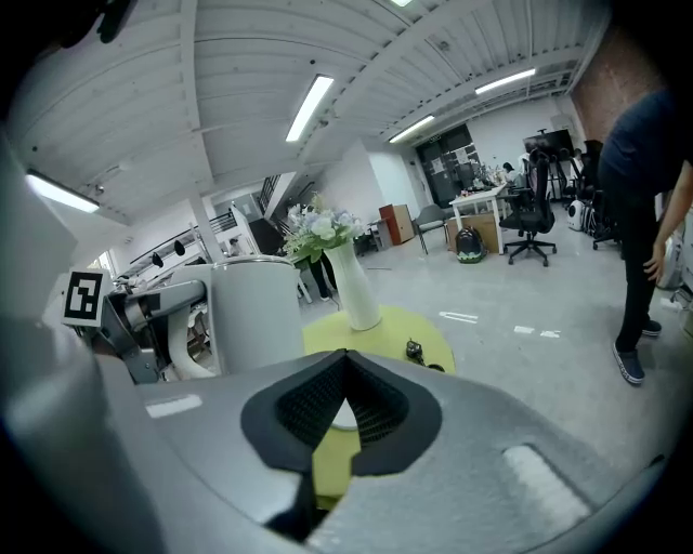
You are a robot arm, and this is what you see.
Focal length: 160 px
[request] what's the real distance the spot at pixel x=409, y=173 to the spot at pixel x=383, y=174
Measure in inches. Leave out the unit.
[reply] 43.5
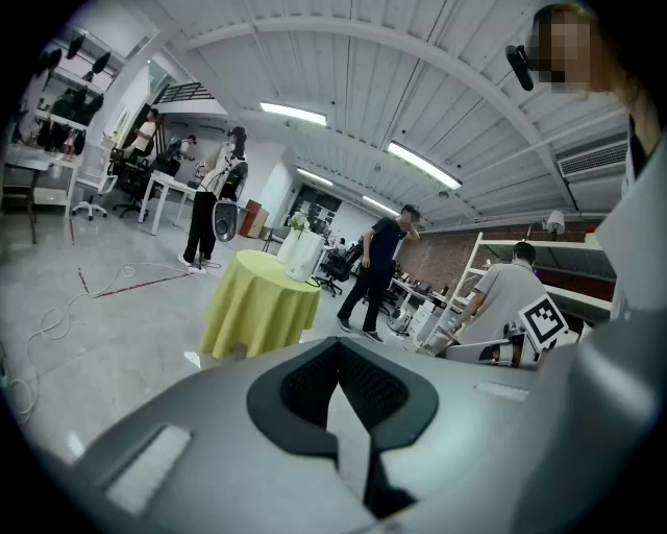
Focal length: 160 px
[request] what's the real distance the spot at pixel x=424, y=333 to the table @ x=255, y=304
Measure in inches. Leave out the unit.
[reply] 105.4
